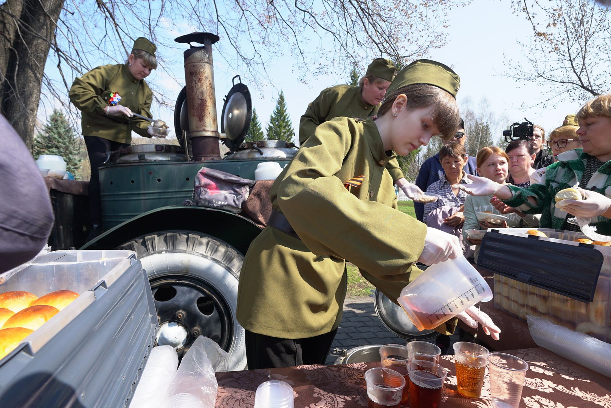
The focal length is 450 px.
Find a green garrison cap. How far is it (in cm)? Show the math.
Position in the image: (427, 76)
Endpoints: (396, 75), (459, 78)
Size in pixels = sqrt((459 - 396)^2 + (78 - 75)^2) = 63 px
Actual size: about 17.5 cm
Distance from the camera = focal length * actual size / size in pixels = 450 * 17.5 / 63 = 125.0 cm
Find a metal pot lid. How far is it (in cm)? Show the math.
Position in the image: (236, 115)
Endpoints: (231, 151), (239, 75)
Size in pixels = sqrt((239 - 231)^2 + (151 - 75)^2) = 76 px
Actual size: about 48.4 cm
Distance from the camera = focal length * actual size / size in pixels = 450 * 48.4 / 76 = 286.6 cm
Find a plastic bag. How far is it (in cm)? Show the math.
Position in the image: (220, 190)
Endpoints: (195, 186), (248, 194)
Size in pixels = sqrt((248 - 195)^2 + (194 - 186)^2) = 54 px
Actual size: about 26.5 cm
Distance from the camera = focal length * actual size / size in pixels = 450 * 26.5 / 54 = 220.8 cm
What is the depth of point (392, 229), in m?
0.973
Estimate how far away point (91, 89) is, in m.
2.545
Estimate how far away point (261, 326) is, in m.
1.288
